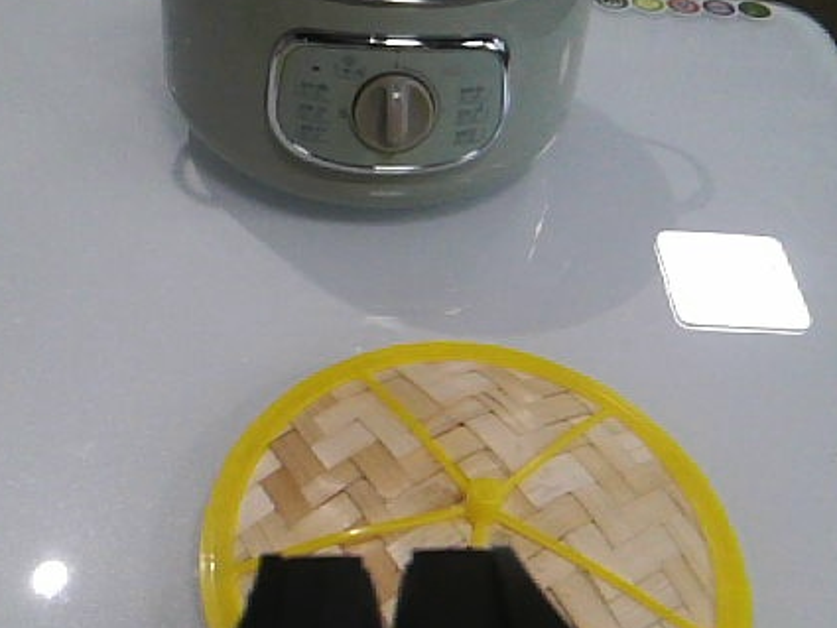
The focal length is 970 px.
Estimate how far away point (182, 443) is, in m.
0.437
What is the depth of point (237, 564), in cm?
37.4
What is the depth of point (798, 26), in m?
0.744
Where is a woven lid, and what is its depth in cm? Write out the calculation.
Location: (442, 443)
Edges: (223, 471), (743, 571)
Apparent size = √((743 − 223)² + (571 − 471)²) = 530 px
True size ≈ 21.5 cm
Distance = focal length × true size / apparent size = 970 × 21.5 / 530 = 39.3 cm
